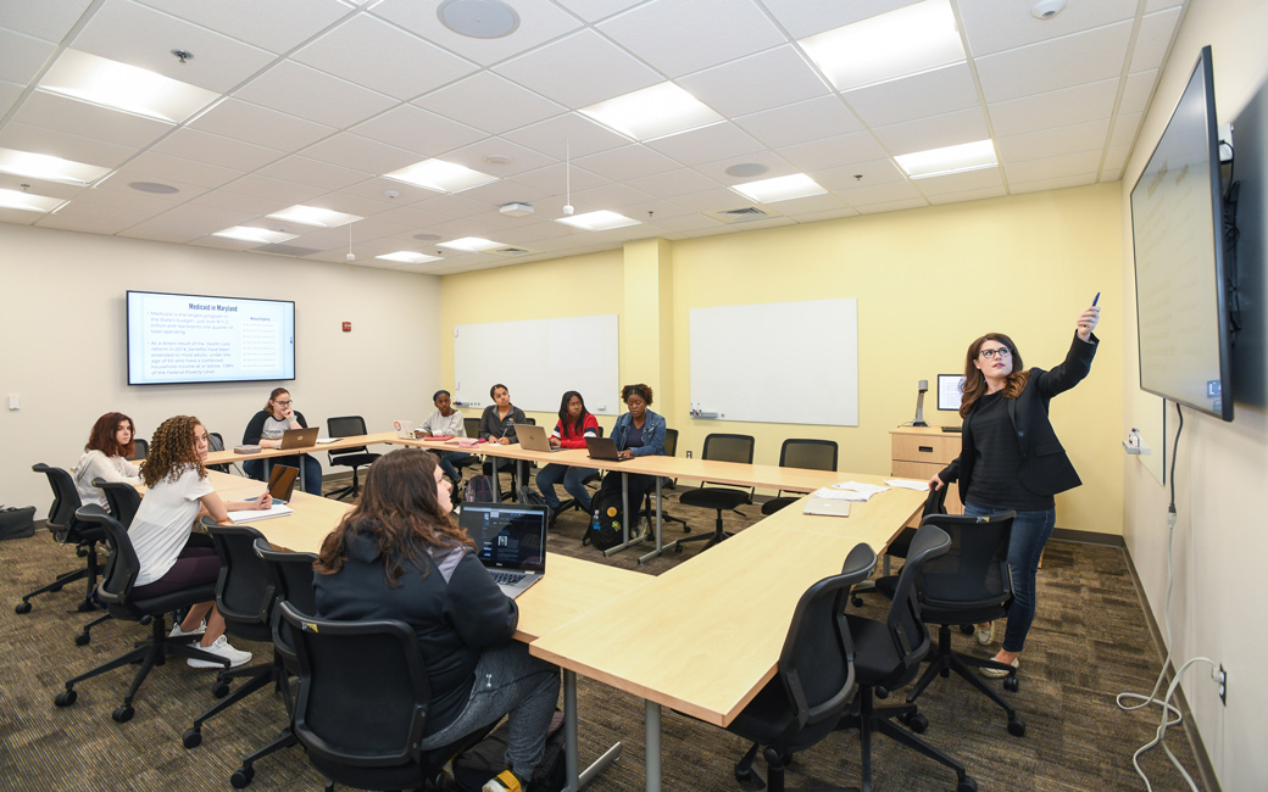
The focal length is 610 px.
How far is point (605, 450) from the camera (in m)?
4.875
